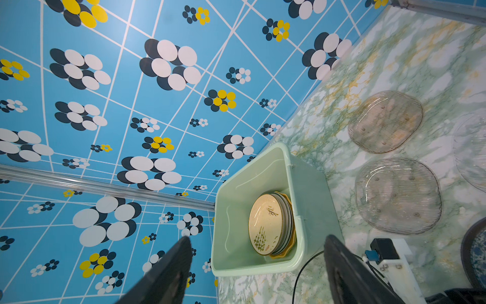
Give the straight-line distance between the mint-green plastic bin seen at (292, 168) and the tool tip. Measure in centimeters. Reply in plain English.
The straight-line distance between the gripper tips and the mint-green plastic bin seen at (292, 168) is 29.9 centimetres.
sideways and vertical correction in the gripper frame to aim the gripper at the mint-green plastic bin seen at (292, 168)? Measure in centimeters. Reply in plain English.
To center the mint-green plastic bin seen at (292, 168) on the tool axis, the gripper moves 8.7 centimetres to the right and 11.9 centimetres down.
